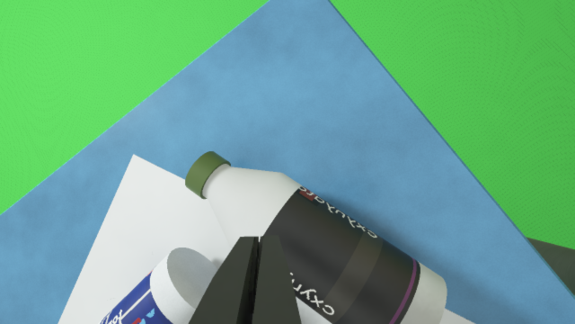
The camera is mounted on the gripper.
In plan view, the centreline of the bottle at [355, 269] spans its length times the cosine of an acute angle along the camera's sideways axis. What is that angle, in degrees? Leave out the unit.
33

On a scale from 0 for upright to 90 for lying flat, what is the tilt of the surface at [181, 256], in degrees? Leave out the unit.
0

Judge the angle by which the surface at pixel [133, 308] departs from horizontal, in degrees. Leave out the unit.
29

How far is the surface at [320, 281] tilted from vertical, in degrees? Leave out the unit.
78

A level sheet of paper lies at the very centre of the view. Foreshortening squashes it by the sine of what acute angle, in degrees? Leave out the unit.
78

